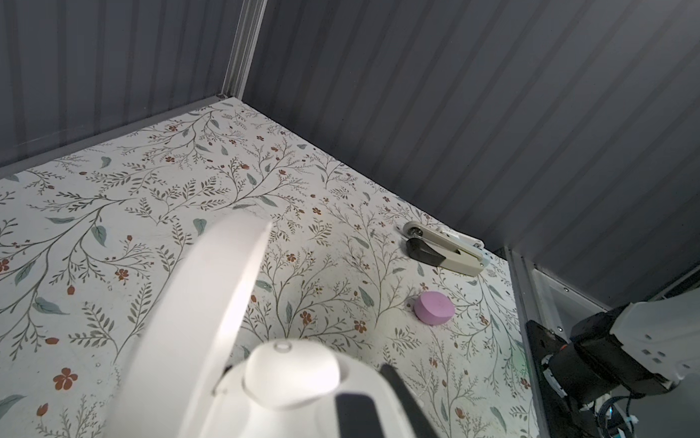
Need to know the nearer one: the seated earbud at pixel <293, 373> or point <415, 136>.
Answer: The seated earbud at pixel <293, 373>
Compute the depth of point <67, 1> in camera coordinates. No need to be exact. Say it as you would aloud.
Answer: Thirty-five centimetres
Is point <151, 290> less than 50 centimetres from the camera?
Answer: Yes
From this vantage point, how far off is point <636, 10>? No need to be exact. Say it as you would aloud.
Answer: Fifty-eight centimetres
How far do you reckon the seated earbud at pixel <293, 373> is from point <581, 405>? No need to be exact. Say it as you would aloud.
Answer: Fifty-nine centimetres
